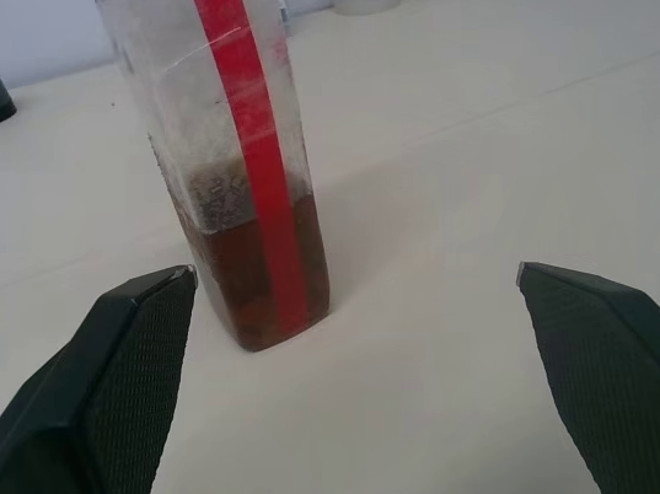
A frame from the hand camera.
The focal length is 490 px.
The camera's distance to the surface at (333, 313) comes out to 8.4 inches.
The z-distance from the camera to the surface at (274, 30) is 5.4 inches.
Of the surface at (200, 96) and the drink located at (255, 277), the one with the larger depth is the drink located at (255, 277).
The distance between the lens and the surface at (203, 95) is 5.4 inches.
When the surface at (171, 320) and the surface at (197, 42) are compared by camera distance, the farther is the surface at (197, 42).
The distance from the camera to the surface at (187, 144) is 5.6 inches.
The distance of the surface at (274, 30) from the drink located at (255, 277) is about 3.3 inches.
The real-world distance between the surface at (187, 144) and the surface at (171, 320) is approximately 2.8 inches.
